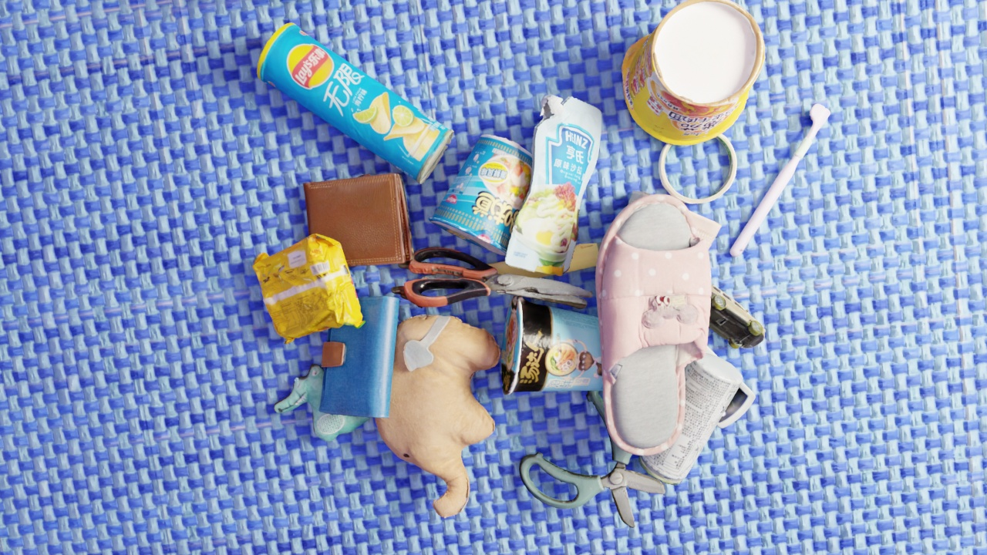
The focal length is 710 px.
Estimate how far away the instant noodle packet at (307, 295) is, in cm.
78.2
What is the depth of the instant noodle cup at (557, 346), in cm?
78.1
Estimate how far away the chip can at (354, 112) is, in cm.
77.3
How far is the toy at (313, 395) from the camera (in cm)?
82.8
